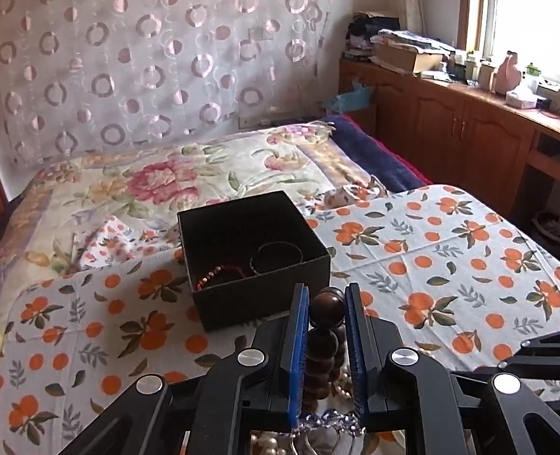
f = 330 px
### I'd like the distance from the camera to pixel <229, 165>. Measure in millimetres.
Around 1192 mm

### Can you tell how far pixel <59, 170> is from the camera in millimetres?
Around 1164 mm

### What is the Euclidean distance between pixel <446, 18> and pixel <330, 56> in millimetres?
Around 854 mm

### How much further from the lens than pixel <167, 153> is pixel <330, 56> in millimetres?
Around 781 mm

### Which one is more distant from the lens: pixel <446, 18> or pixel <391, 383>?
Pixel <446, 18>

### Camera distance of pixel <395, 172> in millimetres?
Around 1099 mm

